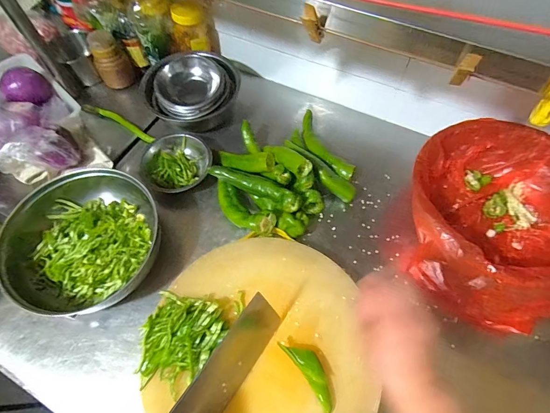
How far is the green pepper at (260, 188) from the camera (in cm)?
61.5
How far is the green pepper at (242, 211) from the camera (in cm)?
60.7
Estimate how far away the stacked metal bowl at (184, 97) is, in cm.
73.8
